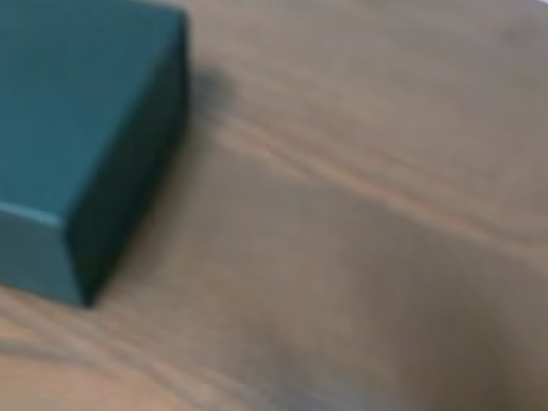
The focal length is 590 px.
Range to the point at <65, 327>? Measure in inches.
around 12.5 inches
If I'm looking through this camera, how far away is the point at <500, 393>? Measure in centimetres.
around 32.2 centimetres
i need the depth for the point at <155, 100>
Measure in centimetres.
around 34.9 centimetres
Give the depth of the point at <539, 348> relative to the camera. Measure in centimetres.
around 34.3 centimetres
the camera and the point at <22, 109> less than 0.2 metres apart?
no
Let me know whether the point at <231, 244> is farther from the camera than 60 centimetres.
no
